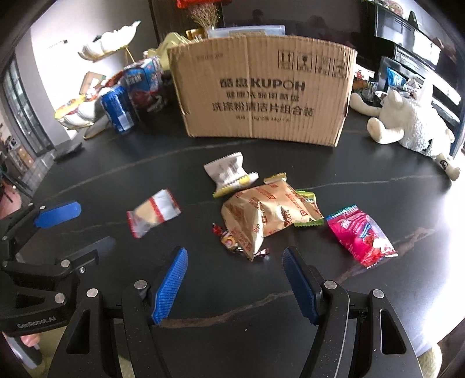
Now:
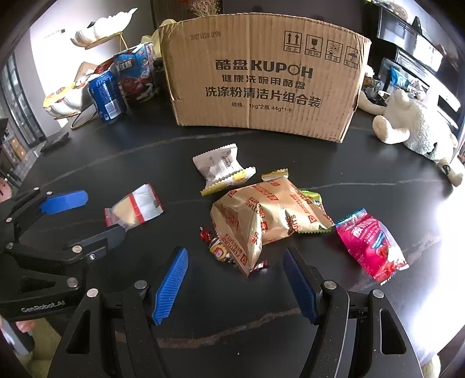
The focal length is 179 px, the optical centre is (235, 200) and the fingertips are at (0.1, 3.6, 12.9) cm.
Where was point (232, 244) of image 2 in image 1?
[240, 235]
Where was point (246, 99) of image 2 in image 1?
[248, 112]
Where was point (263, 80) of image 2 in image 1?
[262, 95]
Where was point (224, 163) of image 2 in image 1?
[231, 170]
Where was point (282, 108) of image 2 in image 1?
[280, 119]
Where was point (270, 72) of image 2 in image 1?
[268, 88]
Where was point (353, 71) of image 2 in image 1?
[341, 82]
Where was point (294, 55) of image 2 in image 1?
[288, 71]
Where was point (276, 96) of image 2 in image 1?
[274, 108]
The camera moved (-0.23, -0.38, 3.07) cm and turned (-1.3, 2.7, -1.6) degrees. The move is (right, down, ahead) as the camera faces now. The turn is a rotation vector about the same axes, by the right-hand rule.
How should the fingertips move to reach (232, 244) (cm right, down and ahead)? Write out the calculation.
Match in image 1: (240, 235)
Lens distortion: small
Without the rotation = (240, 235) rotated by (1.3, -2.7, 1.6) degrees = (231, 231)
Disparity in y = 231 - 244 = -13 px
Pixels from centre = 231 - 200 = 31 px
Depth = (focal length * move down - pixels from centre * move ahead) / disparity = (179 * (-0.38) - 31 * 3.07) / (-13) = (-68.02 - 95.17) / (-13) = -163.19 / (-13) = 12.6 cm
Right of the camera = (x - centre x) * depth / focal length = (232 - 235) * 12.6 / 179 = -0.2 cm
Down from the camera = (y - centre y) * depth / focal length = (244 - 200) * 12.6 / 179 = 3.1 cm
Offset = (right, down, depth) - fingertips = (-0.2, 3.1, 12.6) - (0.1, 3.6, 12.9) = (-0.3, -0.5, -0.3) cm
Would closing now pinch that exact spot? yes
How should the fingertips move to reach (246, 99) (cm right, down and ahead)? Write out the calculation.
Match in image 1: (248, 112)
Lens distortion: too large to triangulate
Estimated depth: about 18.4 cm
Right of the camera: about 1.3 cm
Down from the camera: about -11.7 cm
Offset = (right, down, depth) - fingertips = (1.3, -11.7, 18.4) - (0.1, 3.6, 12.9) = (1.2, -15.3, 5.5) cm
Would closing now pinch that exact spot? no
